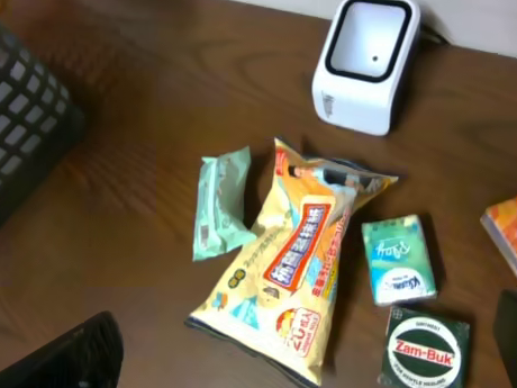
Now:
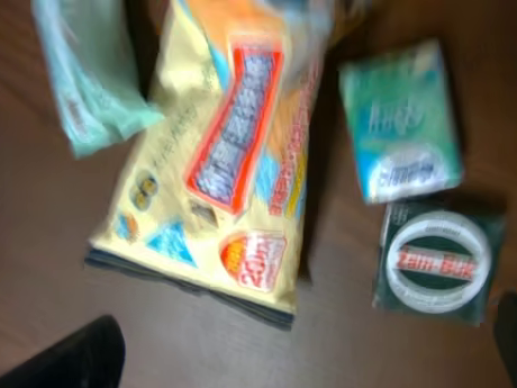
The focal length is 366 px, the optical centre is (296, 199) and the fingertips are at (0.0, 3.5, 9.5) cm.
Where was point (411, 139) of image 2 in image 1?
[404, 262]
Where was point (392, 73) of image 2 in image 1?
[392, 223]
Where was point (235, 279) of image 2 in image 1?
[282, 342]
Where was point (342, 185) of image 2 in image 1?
[360, 297]
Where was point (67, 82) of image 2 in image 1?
[208, 214]
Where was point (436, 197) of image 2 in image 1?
[422, 305]
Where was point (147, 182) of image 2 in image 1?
[239, 272]
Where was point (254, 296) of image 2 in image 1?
[293, 362]
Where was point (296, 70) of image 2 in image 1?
[336, 212]
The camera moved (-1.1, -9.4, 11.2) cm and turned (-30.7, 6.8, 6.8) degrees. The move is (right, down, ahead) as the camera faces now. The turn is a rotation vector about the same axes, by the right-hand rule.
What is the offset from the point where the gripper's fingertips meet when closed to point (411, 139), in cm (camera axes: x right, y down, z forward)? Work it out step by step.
Match in image 1: (404, 262)
Lens distortion: small
Without the rotation = (404, 262) rotated by (30.7, -6.8, -6.8) degrees = (357, 49)
Disparity in y = 49 - 139 = -90 px
Pixels from centre = 49 - 199 = -150 px
Depth = (focal length * move down - pixels from centre * move ahead) / disparity = (366 * (-9.4) - (-150) * 11.2) / (-90) = (-3440.4 - (-1680)) / (-90) = -1760.4 / (-90) = 19.6 cm
Right of the camera = (x - centre x) * depth / focal length = (411 - 296) * 19.6 / 366 = 6.2 cm
Down from the camera = (y - centre y) * depth / focal length = (139 - 199) * 19.6 / 366 = -3.2 cm
Offset = (right, down, depth) - fingertips = (6.2, -3.2, 19.6) - (0.0, 3.5, 9.5) = (6.2, -6.7, 10.1) cm
Between the fingers? no
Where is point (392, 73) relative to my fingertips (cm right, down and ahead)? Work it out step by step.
Match in image 1: (392, 223)
Lens distortion: small
Without the rotation = (392, 223) rotated by (30.7, -6.8, -6.8) degrees = (345, 4)
Disparity in y = 4 - 73 = -69 px
Pixels from centre = 4 - 199 = -195 px
Depth = (focal length * move down - pixels from centre * move ahead) / disparity = (366 * (-9.4) - (-195) * 11.2) / (-69) = (-3440.4 - (-2184)) / (-69) = -1256.4 / (-69) = 18.2 cm
Right of the camera = (x - centre x) * depth / focal length = (392 - 296) * 18.2 / 366 = 4.8 cm
Down from the camera = (y - centre y) * depth / focal length = (73 - 199) * 18.2 / 366 = -6.3 cm
Offset = (right, down, depth) - fingertips = (4.8, -6.3, 18.2) - (0.0, 3.5, 9.5) = (4.8, -9.8, 8.7) cm
Between the fingers? no
